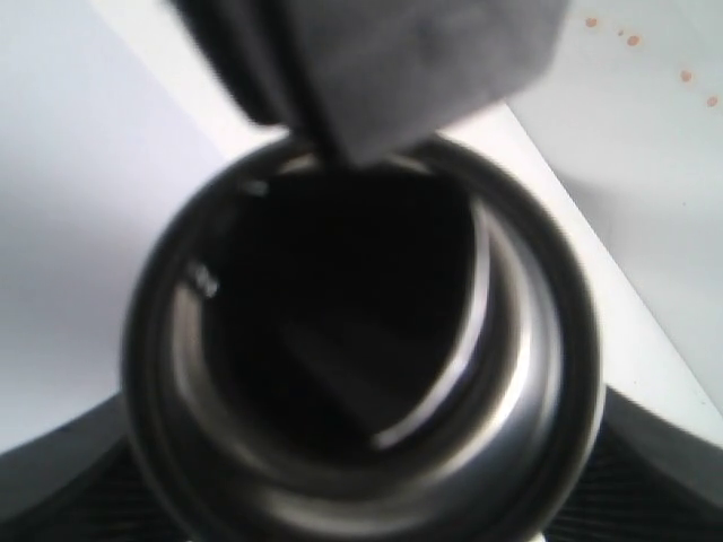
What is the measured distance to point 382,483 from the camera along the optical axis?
77 mm

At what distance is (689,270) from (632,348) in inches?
3.10

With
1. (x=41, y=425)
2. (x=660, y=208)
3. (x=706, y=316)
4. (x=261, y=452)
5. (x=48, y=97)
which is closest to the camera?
(x=261, y=452)

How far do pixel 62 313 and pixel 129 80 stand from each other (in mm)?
99

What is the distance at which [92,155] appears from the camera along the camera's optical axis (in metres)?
0.209

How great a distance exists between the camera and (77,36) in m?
0.218

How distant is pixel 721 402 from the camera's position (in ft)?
1.749

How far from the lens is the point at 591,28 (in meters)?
0.369

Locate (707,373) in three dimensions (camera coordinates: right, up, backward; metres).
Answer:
(0.319, -0.114, -0.517)

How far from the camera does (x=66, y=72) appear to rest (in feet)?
0.692

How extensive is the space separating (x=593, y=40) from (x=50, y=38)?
321mm

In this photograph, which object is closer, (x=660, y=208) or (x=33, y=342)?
(x=33, y=342)

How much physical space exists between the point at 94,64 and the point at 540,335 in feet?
0.677

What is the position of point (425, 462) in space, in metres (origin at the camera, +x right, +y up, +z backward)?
(0.009, -0.030, -0.079)

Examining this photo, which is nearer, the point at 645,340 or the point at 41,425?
the point at 41,425

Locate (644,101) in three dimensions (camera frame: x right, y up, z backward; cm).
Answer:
(19.4, 10.1, -38.4)

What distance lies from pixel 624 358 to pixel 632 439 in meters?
0.407

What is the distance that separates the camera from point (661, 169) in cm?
41.2

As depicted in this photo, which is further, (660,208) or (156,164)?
(660,208)

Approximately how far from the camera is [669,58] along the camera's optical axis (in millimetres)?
358

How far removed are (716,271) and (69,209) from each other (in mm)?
459

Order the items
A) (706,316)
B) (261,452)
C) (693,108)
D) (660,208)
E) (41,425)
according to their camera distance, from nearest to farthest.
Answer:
(261,452)
(41,425)
(693,108)
(660,208)
(706,316)

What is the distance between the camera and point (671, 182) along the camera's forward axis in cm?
41.5
